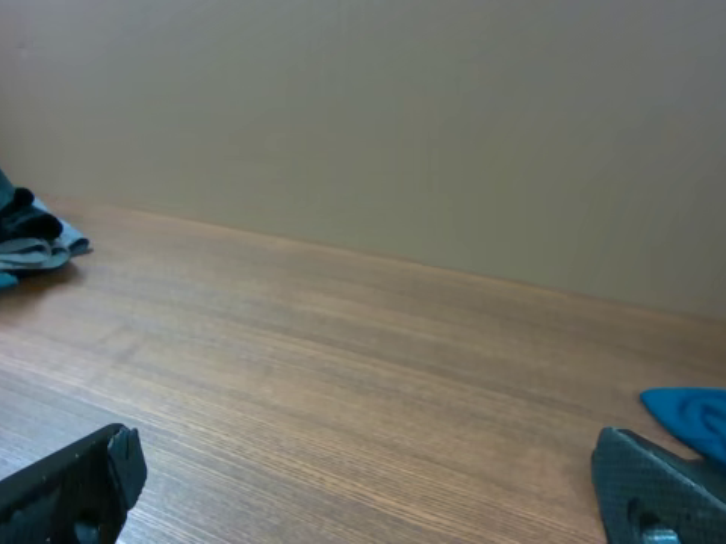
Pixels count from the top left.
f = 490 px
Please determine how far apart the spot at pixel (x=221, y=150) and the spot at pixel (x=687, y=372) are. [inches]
24.5

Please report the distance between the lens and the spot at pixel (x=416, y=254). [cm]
64.6

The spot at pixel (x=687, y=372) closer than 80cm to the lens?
Yes

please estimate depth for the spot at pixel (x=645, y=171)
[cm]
50.5

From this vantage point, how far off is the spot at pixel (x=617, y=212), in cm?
53.1

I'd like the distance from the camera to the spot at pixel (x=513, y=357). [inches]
18.2

